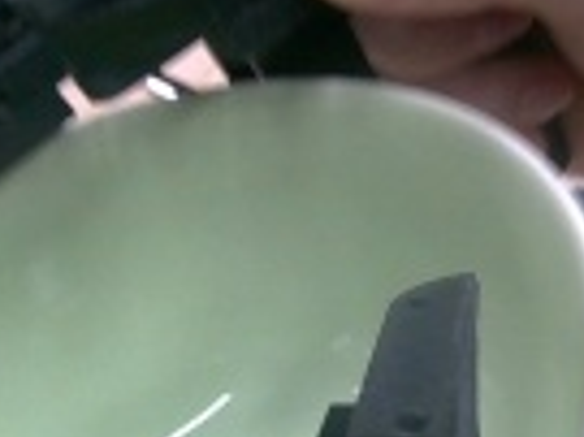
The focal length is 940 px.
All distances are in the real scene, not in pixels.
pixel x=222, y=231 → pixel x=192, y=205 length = 0.7 cm.
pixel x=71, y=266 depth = 16.1 cm.
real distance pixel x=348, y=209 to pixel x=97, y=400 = 5.4 cm.
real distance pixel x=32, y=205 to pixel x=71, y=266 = 1.3 cm.
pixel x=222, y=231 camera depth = 16.7 cm.
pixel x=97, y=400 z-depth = 17.0 cm.
